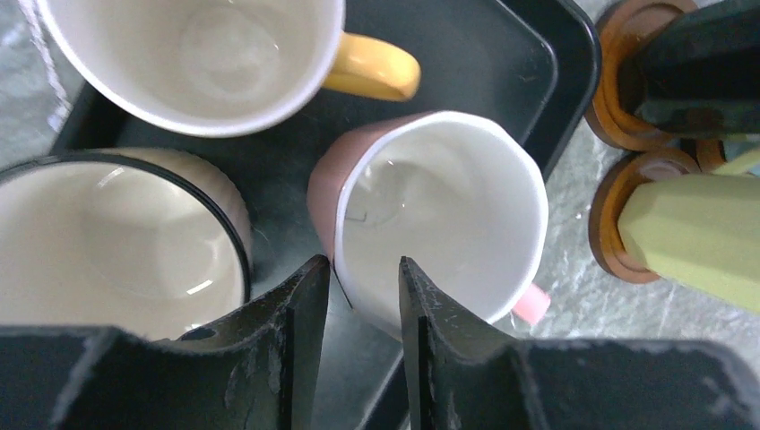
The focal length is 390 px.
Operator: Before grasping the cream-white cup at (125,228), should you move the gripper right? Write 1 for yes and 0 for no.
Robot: 0
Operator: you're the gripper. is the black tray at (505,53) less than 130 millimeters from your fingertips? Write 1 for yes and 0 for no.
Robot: 0
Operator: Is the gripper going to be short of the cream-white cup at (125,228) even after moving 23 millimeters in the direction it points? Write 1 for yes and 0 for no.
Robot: 1
